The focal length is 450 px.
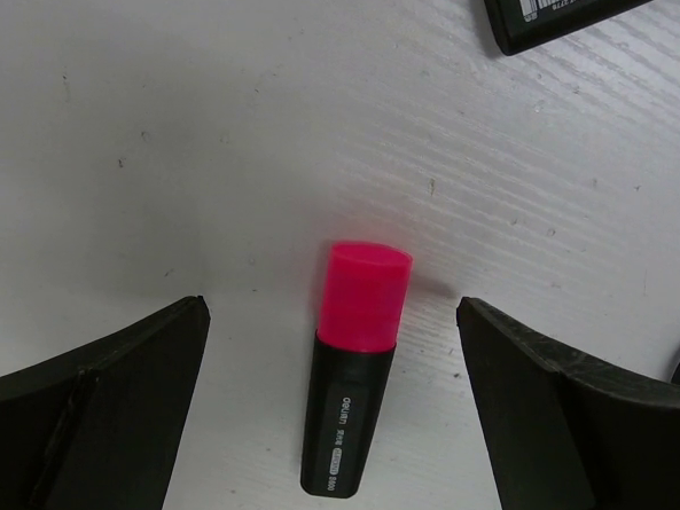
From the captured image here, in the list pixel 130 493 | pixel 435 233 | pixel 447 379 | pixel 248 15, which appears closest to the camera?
pixel 130 493

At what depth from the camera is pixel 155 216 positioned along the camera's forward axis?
146 millimetres

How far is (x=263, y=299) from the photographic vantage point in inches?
6.15

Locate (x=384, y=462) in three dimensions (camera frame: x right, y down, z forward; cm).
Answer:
(1.8, 8.5, 18.2)

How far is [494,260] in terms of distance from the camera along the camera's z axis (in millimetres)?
150

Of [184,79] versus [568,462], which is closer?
[568,462]

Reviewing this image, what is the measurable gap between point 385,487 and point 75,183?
165 mm

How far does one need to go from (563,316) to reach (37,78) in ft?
0.608

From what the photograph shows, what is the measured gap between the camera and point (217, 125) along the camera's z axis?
13.6 cm

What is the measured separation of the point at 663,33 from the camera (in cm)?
12.5

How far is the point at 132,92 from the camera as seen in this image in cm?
13.3

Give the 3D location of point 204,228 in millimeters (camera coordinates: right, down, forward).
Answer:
(-44, -9, 147)

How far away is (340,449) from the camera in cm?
16.3

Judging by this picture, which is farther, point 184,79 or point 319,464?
point 319,464

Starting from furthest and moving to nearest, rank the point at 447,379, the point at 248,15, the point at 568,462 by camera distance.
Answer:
the point at 447,379 → the point at 248,15 → the point at 568,462

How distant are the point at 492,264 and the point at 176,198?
0.106 metres

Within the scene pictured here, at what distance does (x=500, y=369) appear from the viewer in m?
0.108

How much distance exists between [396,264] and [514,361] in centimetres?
4.9

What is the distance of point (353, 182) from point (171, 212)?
0.060 metres

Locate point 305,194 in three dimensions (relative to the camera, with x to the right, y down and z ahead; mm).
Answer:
(-11, -19, 143)

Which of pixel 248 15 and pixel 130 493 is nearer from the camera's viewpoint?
pixel 130 493

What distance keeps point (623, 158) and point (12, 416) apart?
0.536 feet

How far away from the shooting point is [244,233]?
5.82 inches
